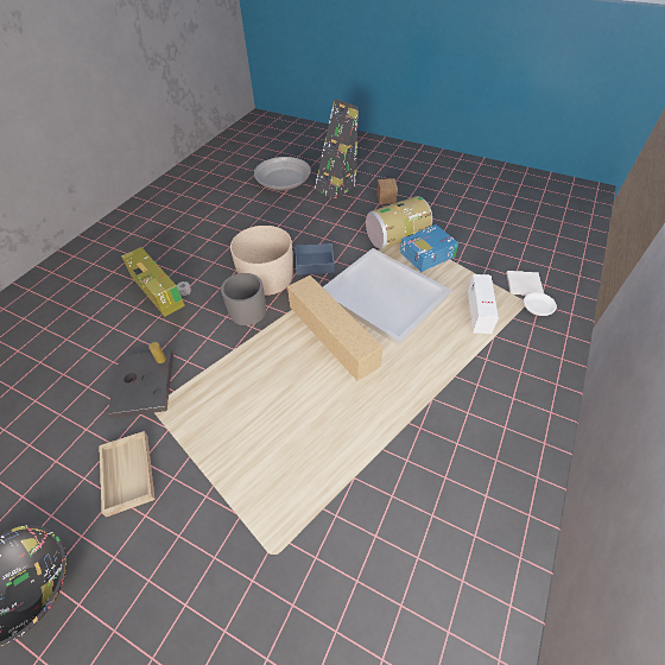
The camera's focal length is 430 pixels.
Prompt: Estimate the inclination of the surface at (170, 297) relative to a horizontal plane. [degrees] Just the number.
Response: 90

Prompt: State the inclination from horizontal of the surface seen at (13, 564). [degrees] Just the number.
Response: 34

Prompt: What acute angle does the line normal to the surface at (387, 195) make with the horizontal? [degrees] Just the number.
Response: 1

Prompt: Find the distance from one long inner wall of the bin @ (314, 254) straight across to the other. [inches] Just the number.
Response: 2.1

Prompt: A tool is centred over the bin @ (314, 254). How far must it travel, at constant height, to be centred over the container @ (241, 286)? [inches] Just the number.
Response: 6.6

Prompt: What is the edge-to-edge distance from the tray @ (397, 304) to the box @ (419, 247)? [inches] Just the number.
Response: 0.6

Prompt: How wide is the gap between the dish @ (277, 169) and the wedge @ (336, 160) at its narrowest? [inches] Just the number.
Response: 0.8

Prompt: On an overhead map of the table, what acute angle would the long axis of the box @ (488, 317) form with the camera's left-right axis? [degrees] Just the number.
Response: 84

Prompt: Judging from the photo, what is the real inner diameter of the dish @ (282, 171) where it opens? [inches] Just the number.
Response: 5.0

